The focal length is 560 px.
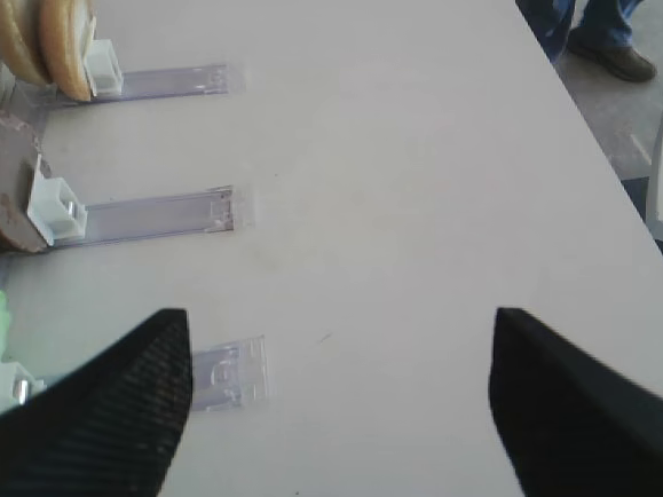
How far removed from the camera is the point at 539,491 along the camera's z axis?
0.099 m

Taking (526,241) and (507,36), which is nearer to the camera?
(526,241)

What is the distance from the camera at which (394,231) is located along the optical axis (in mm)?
394

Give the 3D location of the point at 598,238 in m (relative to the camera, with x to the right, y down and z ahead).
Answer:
(0.186, -0.007, 0.388)

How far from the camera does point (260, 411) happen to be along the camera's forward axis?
1.057 feet

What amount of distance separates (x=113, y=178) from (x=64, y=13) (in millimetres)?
119

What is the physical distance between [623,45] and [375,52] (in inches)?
61.02

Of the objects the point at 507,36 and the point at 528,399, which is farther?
the point at 507,36

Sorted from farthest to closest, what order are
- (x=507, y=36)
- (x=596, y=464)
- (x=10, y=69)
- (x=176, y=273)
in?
(x=507, y=36) → (x=10, y=69) → (x=176, y=273) → (x=596, y=464)

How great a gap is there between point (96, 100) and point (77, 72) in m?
0.051

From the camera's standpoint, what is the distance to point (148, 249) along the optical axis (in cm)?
38.7

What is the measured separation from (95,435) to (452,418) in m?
0.269

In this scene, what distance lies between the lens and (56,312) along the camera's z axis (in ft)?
1.182

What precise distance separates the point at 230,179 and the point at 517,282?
0.219 meters

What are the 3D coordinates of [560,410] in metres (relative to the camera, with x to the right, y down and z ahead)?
(0.036, 0.026, 0.090)

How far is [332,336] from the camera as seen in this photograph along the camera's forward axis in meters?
0.348

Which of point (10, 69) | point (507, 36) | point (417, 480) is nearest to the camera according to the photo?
point (417, 480)

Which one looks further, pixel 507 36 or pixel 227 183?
pixel 507 36

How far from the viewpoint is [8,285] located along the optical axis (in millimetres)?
372

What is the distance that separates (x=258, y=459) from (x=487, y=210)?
0.752ft

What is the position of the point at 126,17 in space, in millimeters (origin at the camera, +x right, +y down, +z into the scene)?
(-199, -225, 545)

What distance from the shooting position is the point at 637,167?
4.989 feet

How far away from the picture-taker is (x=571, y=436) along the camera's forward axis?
0.280 feet
